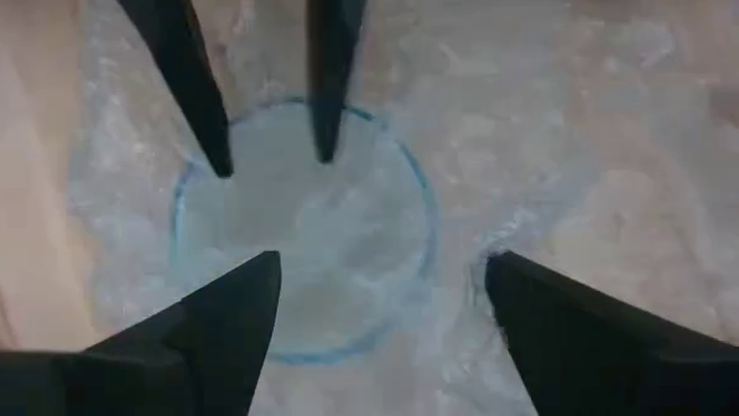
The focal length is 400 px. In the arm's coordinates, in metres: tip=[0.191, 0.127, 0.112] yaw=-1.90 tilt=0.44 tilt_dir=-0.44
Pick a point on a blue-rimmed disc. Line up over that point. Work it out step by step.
Blue-rimmed disc: at (341, 213)
Going straight down, the gripper lands at: (353, 244)
Offset right in the picture ≈ -0.007 m
Offset up in the picture ≈ 0.018 m
Picture right, in the arm's axes = (cos(yaw), sin(yaw)) = (cos(-1.90), sin(-1.90)) = (-0.323, -0.946)
Picture up, in the arm's axes = (-sin(yaw), cos(yaw)) = (0.946, -0.323)
Move = offset right × picture right + offset up × picture up = -0.007 × (-0.323, -0.946) + 0.018 × (0.946, -0.323) = (0.019, 0.001) m
Goal = tip + move = (0.191, 0.127) + (0.019, 0.001) = (0.210, 0.128) m
Distance to move = √(0.019² + 0.001²) = 0.019 m
Lined up to begin with (within 0.02 m)? 0.019 < 0.02, so yes
